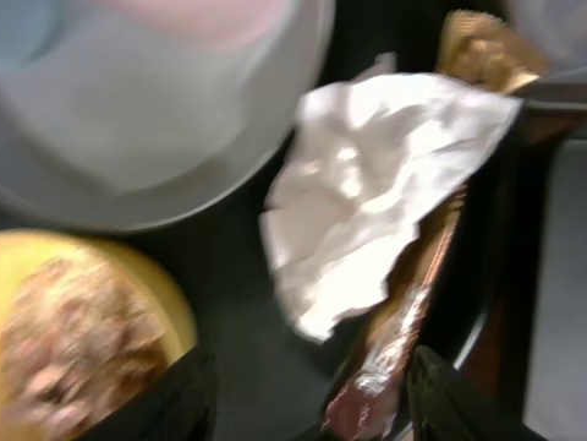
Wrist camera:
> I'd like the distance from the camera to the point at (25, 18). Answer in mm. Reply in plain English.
The depth of the point at (25, 18) is 185 millimetres.
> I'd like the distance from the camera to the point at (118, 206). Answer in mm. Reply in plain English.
The depth of the point at (118, 206) is 184 millimetres.
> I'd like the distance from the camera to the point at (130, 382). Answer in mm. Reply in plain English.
The depth of the point at (130, 382) is 182 millimetres.
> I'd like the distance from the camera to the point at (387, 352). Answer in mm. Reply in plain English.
The depth of the point at (387, 352) is 153 millimetres.
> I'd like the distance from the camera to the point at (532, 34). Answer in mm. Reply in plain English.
The depth of the point at (532, 34) is 164 millimetres.
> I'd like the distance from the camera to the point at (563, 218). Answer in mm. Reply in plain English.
The depth of the point at (563, 218) is 176 millimetres.
